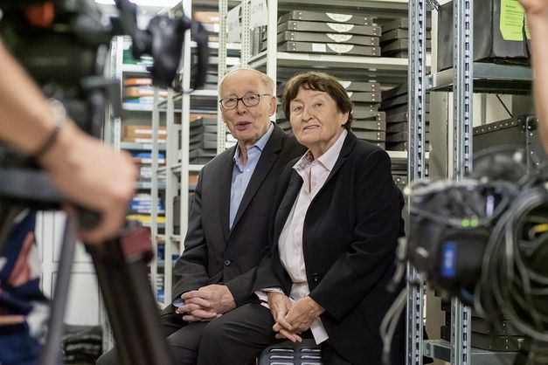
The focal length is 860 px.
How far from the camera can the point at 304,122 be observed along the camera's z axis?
121 inches

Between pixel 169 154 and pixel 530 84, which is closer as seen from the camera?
pixel 530 84

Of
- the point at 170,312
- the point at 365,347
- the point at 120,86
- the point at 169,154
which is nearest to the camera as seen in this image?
the point at 120,86

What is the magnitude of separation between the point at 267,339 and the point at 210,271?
462mm

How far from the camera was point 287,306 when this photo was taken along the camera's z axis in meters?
2.89

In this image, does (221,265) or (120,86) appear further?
(221,265)

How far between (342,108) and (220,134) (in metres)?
1.37

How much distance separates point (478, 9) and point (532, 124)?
41cm

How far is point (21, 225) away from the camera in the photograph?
1.26 m

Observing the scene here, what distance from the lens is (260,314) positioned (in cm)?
296

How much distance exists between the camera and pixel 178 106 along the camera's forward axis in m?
5.52

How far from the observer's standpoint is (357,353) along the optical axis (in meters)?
2.75

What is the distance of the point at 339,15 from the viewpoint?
418 centimetres

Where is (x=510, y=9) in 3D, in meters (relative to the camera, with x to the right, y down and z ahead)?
(0.73, -0.54, 2.67)

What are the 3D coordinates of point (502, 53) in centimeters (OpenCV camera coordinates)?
(70, -40, 264)

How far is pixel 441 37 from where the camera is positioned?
2.84m

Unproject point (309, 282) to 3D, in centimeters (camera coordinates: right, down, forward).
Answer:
(12, 33, 288)

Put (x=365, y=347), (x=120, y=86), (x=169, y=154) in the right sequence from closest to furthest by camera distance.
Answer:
(x=120, y=86)
(x=365, y=347)
(x=169, y=154)

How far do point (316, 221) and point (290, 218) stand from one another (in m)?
0.15

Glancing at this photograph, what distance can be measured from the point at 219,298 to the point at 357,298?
21.1 inches

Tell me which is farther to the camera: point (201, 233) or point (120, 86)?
point (201, 233)

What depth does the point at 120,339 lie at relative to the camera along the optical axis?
1.12 m

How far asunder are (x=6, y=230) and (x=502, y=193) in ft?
2.01
